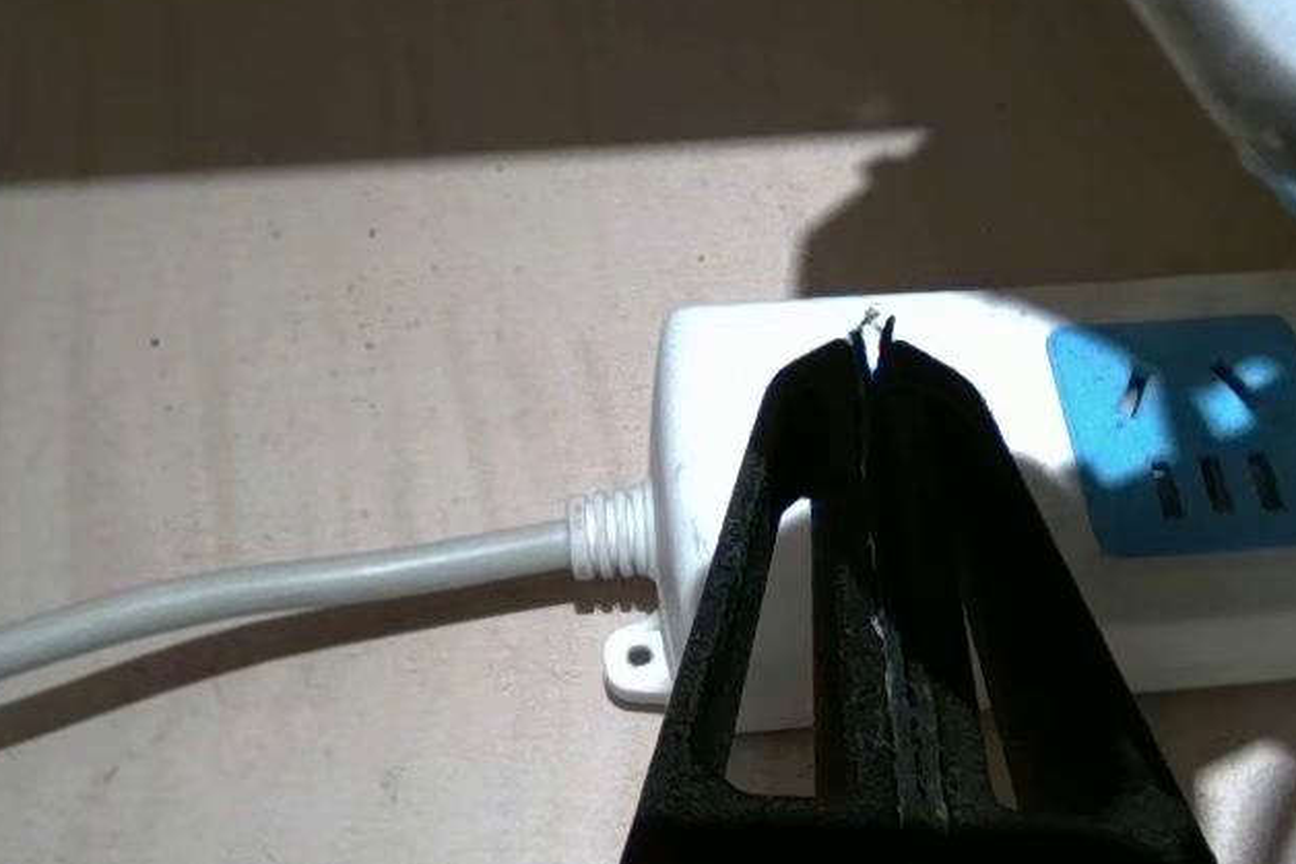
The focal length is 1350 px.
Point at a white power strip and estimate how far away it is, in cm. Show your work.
Position in the image: (1274, 563)
Opposite edges: (1250, 274), (1273, 678)
Apparent size = √((1273 − 1250)² + (678 − 274)²) = 405 px
Actual size ≈ 5.2 cm
Depth = focal length × actual size / apparent size = 1350 × 5.2 / 405 = 17.3 cm
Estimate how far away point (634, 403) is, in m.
0.217
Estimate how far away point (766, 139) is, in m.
0.245
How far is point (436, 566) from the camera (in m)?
0.192
